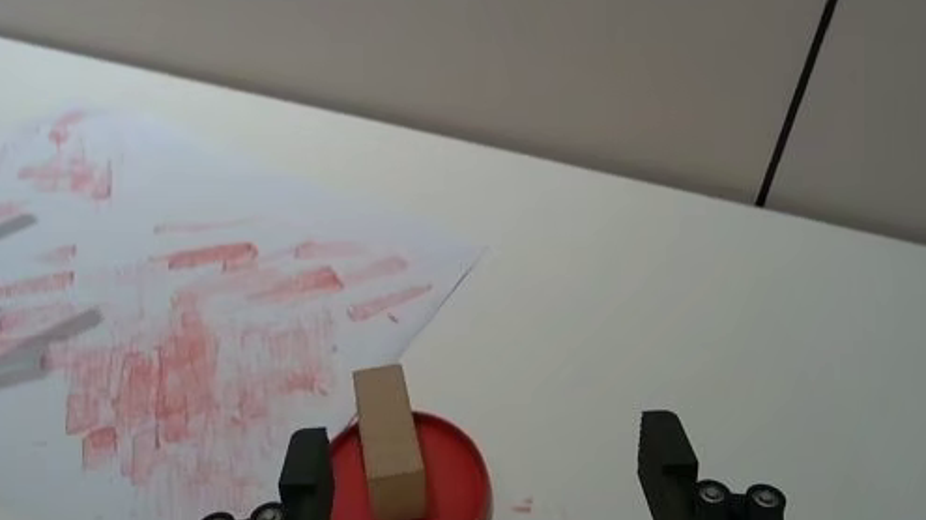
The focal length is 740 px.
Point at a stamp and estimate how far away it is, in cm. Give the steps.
Location: (391, 447)
Endpoints: (363, 449), (417, 441)
Span in pixels = √((417 - 363)² + (449 - 441)²) = 55 px
True span ≈ 1.8 cm
Distance from the camera = focal length · true span / span in pixels = 740 · 1.8 / 55 = 24.2 cm
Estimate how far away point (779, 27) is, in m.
0.34
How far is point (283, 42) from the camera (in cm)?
45.0
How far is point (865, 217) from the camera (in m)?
0.38
